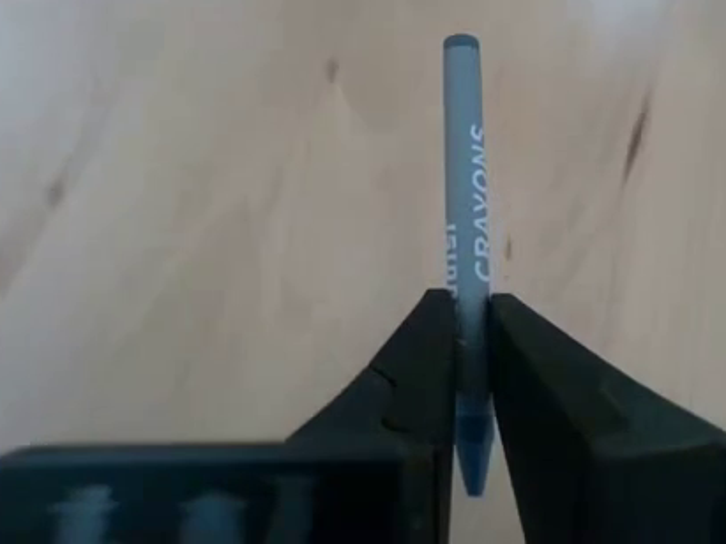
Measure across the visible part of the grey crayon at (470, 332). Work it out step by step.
True size ≈ 8.5 cm
Endpoints: (461, 34), (476, 495)
Apparent size = √((476 − 461)² + (495 − 34)²) = 461 px
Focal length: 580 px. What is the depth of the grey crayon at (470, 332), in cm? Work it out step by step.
Distance = focal length × true size ÷ apparent size = 580 × 8.5 ÷ 461 = 10.7 cm
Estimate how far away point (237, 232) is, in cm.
14.2
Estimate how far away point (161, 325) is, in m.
0.132
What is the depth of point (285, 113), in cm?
15.5
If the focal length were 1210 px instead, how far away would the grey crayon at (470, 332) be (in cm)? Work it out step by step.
Distance = focal length × true size ÷ apparent size = 1210 × 8.5 ÷ 461 = 22.3 cm
